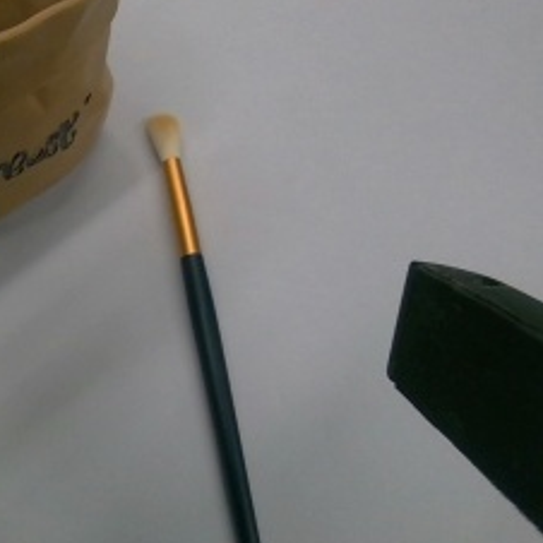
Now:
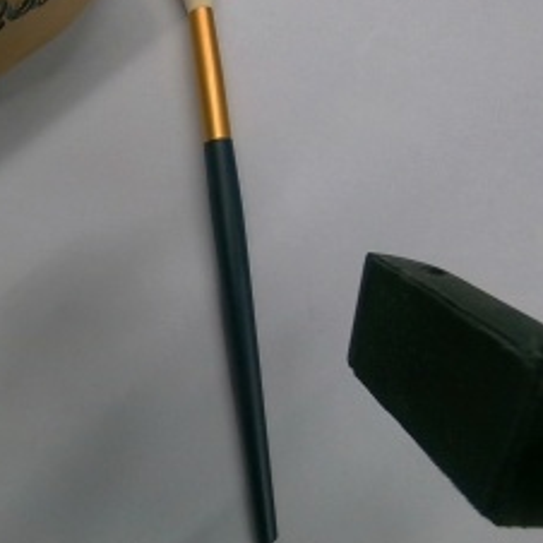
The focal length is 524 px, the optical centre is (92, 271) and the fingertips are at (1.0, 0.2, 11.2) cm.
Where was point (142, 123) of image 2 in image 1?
[130, 244]
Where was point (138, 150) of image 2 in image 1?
[126, 264]
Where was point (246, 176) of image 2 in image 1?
[216, 284]
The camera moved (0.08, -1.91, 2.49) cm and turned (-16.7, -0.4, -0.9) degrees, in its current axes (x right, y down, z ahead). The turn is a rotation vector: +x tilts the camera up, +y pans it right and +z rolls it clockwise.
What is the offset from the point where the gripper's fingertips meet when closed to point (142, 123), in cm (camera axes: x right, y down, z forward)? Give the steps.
In image 1: (130, 244)
Lens distortion: small
Without the rotation = (130, 244) rotated by (16.7, 0.4, 0.9) degrees = (138, 85)
Shift in y = 85 - 123 = -38 px
Pixels from centre = 85 - 271 = -186 px
Depth = (focal length * move down - pixels from centre * move ahead) / shift = (524 * (-1.91) - (-186) * 2.49) / (-38) = (-1000.84 - (-463.14)) / (-38) = -537.7 / (-38) = 14.2 cm
Right of the camera = (x - centre x) * depth / focal length = (142 - 92) * 14.2 / 524 = 1.4 cm
Down from the camera = (y - centre y) * depth / focal length = (123 - 271) * 14.2 / 524 = -4.0 cm
From the fingertips = (right, down, depth) - fingertips = (1.4, -4.0, 14.2) - (1.0, 0.2, 11.2) = (0.4, -4.2, 3.0) cm
Between the fingers? no
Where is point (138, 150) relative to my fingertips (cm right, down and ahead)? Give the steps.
In image 1: (126, 264)
Lens distortion: small
Without the rotation = (126, 264) rotated by (16.7, 0.4, 0.9) degrees = (133, 107)
Shift in y = 107 - 150 = -43 px
Pixels from centre = 107 - 271 = -164 px
Depth = (focal length * move down - pixels from centre * move ahead) / shift = (524 * (-1.91) - (-164) * 2.49) / (-43) = (-1000.84 - (-408.36)) / (-43) = -592.48 / (-43) = 13.8 cm
Right of the camera = (x - centre x) * depth / focal length = (138 - 92) * 13.8 / 524 = 1.2 cm
Down from the camera = (y - centre y) * depth / focal length = (150 - 271) * 13.8 / 524 = -3.2 cm
From the fingertips = (right, down, depth) - fingertips = (1.2, -3.2, 13.8) - (1.0, 0.2, 11.2) = (0.2, -3.4, 2.6) cm
Between the fingers? no
